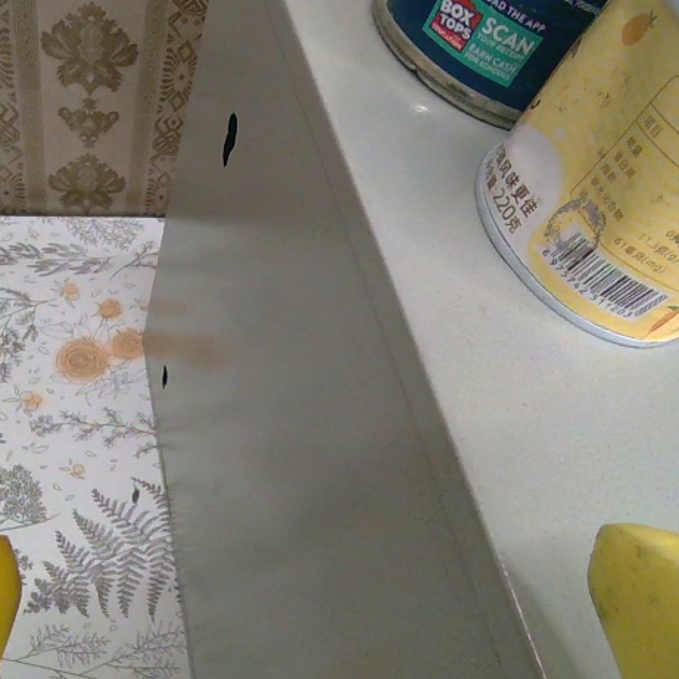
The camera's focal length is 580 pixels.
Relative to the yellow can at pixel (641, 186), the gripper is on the left.
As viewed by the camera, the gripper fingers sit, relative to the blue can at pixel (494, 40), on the left.
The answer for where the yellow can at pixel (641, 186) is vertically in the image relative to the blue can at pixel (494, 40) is down.
